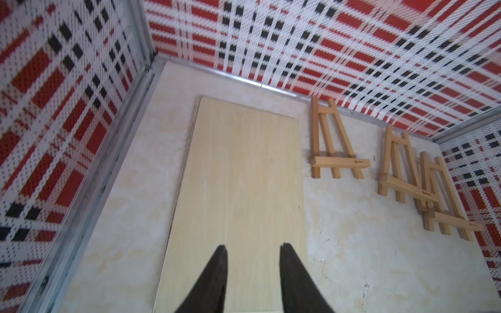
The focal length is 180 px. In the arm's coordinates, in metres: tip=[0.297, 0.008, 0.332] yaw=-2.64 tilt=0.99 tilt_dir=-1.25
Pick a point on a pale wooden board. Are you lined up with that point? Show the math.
Pale wooden board: pixel (239, 208)
Where the gripper would land, going straight down: (213, 255)
Gap right in the image ≈ 0.049 m
Gap up in the image ≈ 0.091 m
Image right, in the arm's axes = (cos(yaw), sin(yaw)) = (cos(-2.64), sin(-2.64)) = (-0.877, -0.481)
Image up, in the arm's axes = (-sin(yaw), cos(yaw)) = (0.481, -0.877)
Move = gap right × image right + gap up × image up = 0.049 × (-0.877, -0.481) + 0.091 × (0.481, -0.877) = (0.001, -0.103) m
Target = tip + move = (0.297, 0.008) + (0.001, -0.103) = (0.298, -0.095) m
Length of the move = √(0.001² + (-0.103)²) = 0.103 m
Lined up (within 0.02 m)? 0.103 ≥ 0.02, so no
